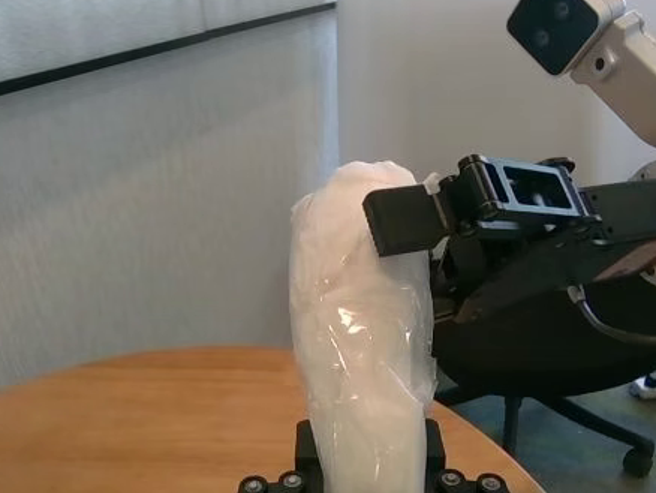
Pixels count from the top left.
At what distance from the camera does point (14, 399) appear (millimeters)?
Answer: 514
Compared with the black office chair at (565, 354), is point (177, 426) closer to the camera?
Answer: Yes.
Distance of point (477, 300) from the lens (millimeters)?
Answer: 226
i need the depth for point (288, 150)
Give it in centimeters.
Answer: 109.1
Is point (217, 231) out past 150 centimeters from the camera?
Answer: No.
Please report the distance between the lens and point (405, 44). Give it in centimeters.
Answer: 116.5
